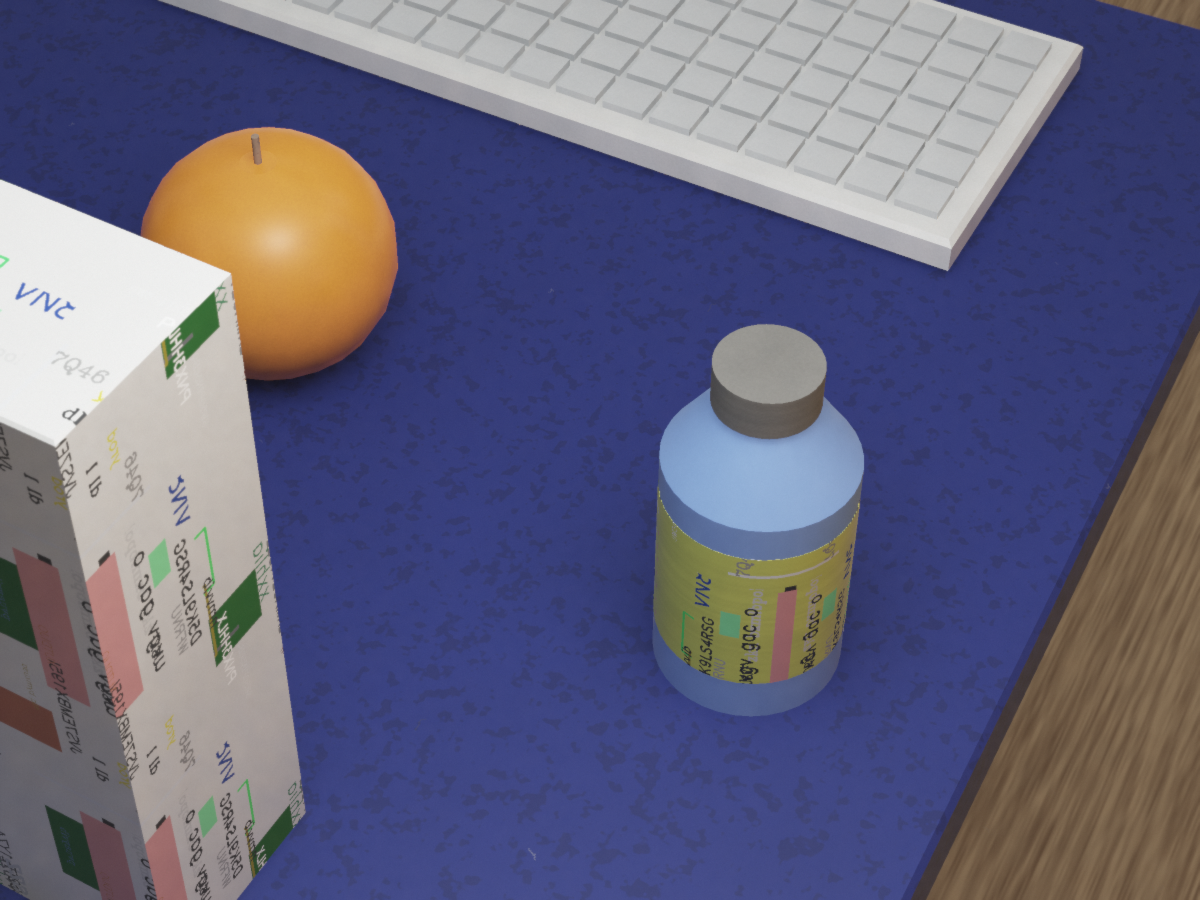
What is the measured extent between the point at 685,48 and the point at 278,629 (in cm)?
35.6

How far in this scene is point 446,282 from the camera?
2.660 ft

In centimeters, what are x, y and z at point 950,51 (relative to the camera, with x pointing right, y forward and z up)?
(12.9, 87.6, 14.7)

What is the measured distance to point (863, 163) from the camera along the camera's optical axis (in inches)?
32.68

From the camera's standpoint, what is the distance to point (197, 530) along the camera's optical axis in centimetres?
54.2

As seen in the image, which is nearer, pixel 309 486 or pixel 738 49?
pixel 309 486

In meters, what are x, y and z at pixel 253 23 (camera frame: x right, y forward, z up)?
(-0.132, 0.902, 0.162)

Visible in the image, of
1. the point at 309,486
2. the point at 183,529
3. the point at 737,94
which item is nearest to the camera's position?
the point at 183,529

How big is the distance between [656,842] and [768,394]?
13.1 cm

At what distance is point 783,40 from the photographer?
0.880 m

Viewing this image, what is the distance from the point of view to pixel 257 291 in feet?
2.377

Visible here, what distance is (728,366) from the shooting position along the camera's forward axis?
619mm

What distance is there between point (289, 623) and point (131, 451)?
0.208 metres

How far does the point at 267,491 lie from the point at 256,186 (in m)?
0.095

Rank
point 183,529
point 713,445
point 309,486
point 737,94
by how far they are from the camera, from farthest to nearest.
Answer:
point 737,94, point 309,486, point 713,445, point 183,529

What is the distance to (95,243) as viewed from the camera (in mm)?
519

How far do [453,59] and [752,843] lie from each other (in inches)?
13.78

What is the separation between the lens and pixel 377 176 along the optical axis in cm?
85.0

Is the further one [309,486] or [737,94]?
[737,94]

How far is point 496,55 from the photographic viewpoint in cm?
87.2

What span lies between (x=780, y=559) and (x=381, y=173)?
0.926 ft

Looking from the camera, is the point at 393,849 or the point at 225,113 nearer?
the point at 393,849

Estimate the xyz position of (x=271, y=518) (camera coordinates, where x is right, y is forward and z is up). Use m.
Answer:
(-0.102, 0.734, -0.021)
